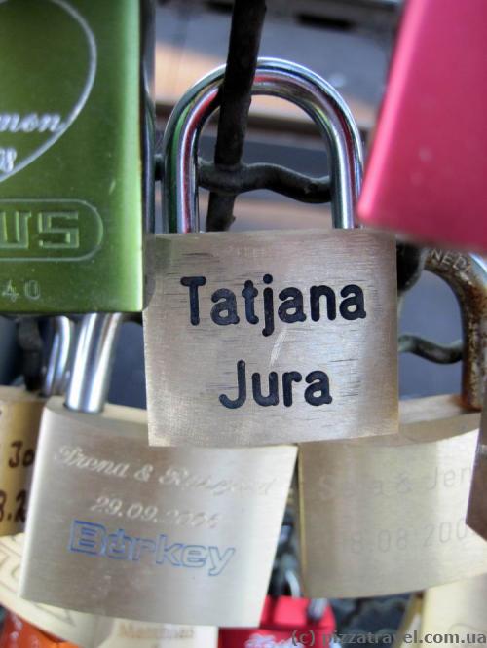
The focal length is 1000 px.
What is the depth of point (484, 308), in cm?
18.8
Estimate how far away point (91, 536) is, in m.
0.184
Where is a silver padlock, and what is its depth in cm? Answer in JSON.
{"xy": [270, 302], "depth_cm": 15.8}
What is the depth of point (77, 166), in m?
0.145
